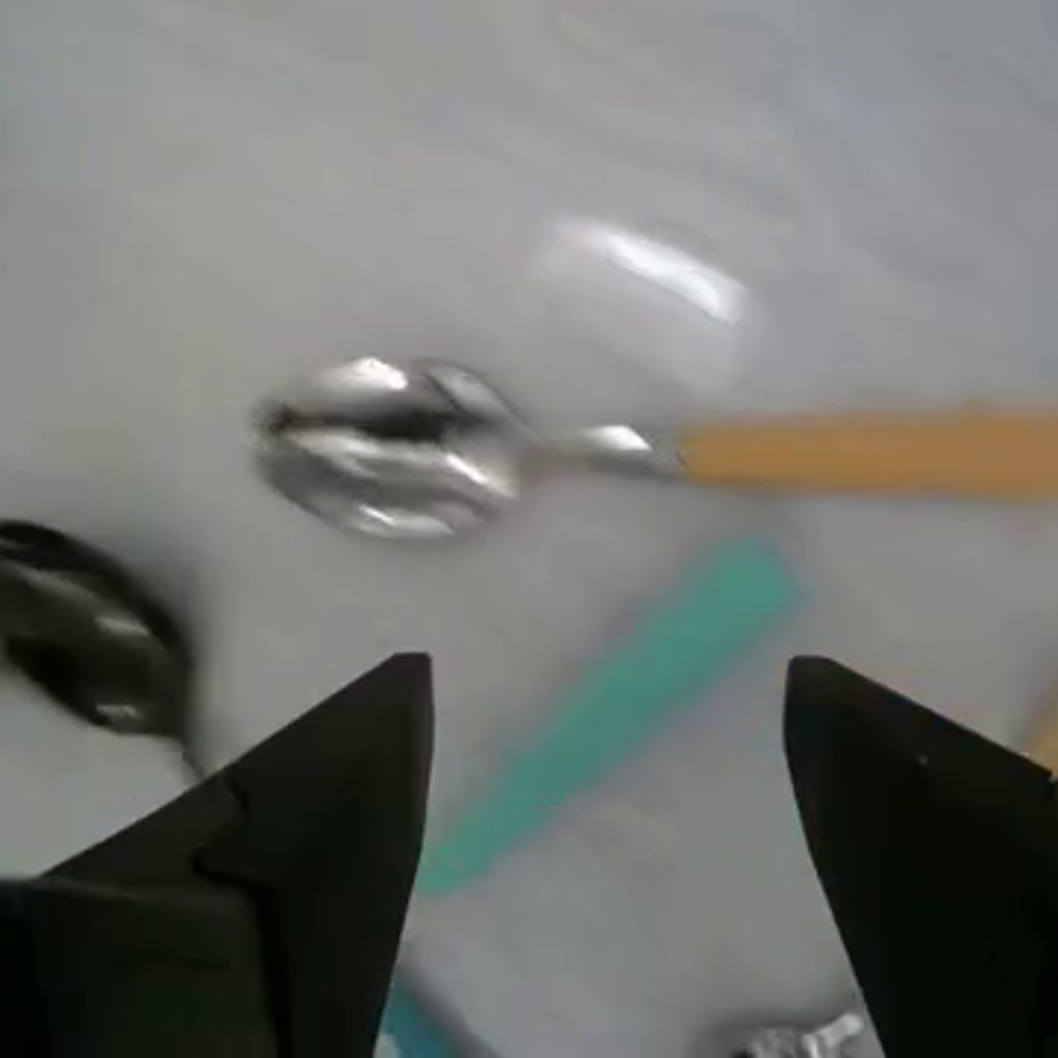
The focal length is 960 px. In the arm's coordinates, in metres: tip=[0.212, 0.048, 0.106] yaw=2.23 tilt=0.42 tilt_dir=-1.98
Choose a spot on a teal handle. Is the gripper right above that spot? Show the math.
Teal handle: at (615, 706)
Where the gripper would land: (675, 618)
Offset right in the picture ≈ -0.014 m
Offset up in the picture ≈ -0.021 m
Picture right, in the arm's axes = (cos(yaw), sin(yaw)) = (cos(2.23), sin(2.23)) = (-0.612, 0.790)
Picture up, in the arm's axes = (-sin(yaw), cos(yaw)) = (-0.790, -0.612)
Move = offset right × picture right + offset up × picture up = -0.014 × (-0.612, 0.790) + (-0.021) × (-0.790, -0.612) = (0.025, 0.002) m
Goal = tip + move = (0.212, 0.048) + (0.025, 0.002) = (0.237, 0.050) m
Distance to move = √(0.025² + 0.002²) = 0.025 m
Lined up (within 0.02 m)? 0.025 ≥ 0.02, so no
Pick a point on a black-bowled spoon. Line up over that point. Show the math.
Black-bowled spoon: at (57, 630)
Where the gripper would land: (675, 618)
Offset right in the picture ≈ -0.160 m
Offset up in the picture ≈ -0.007 m
Picture right, in the arm's axes = (cos(yaw), sin(yaw)) = (cos(2.23), sin(2.23)) = (-0.612, 0.790)
Picture up, in the arm's axes = (-sin(yaw), cos(yaw)) = (-0.790, -0.612)
Move = offset right × picture right + offset up × picture up = -0.160 × (-0.612, 0.790) + (-0.007) × (-0.790, -0.612) = (0.103, -0.122) m
Goal = tip + move = (0.212, 0.048) + (0.103, -0.122) = (0.315, -0.074) m
Distance to move = √(0.103² + (-0.122)²) = 0.160 m
Lined up to begin with (within 0.02 m)? 0.160 ≥ 0.02, so no
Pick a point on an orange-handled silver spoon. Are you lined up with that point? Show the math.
Orange-handled silver spoon: at (689, 454)
Where the gripper would land: (675, 618)
Offset right in the picture ≈ 0.002 m
Offset up in the picture ≈ 0.037 m
Picture right, in the arm's axes = (cos(yaw), sin(yaw)) = (cos(2.23), sin(2.23)) = (-0.612, 0.790)
Picture up, in the arm's axes = (-sin(yaw), cos(yaw)) = (-0.790, -0.612)
Move = offset right × picture right + offset up × picture up = 0.002 × (-0.612, 0.790) + 0.037 × (-0.790, -0.612) = (-0.030, -0.021) m
Goal = tip + move = (0.212, 0.048) + (-0.030, -0.021) = (0.182, 0.027) m
Distance to move = √((-0.030)² + (-0.021)²) = 0.037 m
Lined up (within 0.02 m)? 0.037 ≥ 0.02, so no
